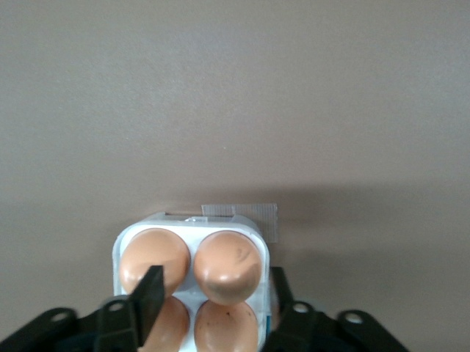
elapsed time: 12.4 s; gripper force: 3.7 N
Input: how far left-right is the box at (190,229) relative to the hand
Reply in plain English.
Output: I'd say 1.9 centimetres left.
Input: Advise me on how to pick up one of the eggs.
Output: grip it gently to avoid cracking
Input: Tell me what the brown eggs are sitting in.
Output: a white plastic tray
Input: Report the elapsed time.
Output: 12.4 s
Input: how much further forward from the jaw tips to the box at (190,229)
Reply in plain English.
Output: 2.4 centimetres from the fingertips.
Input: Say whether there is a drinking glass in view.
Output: No, there is no drinking glass in view.
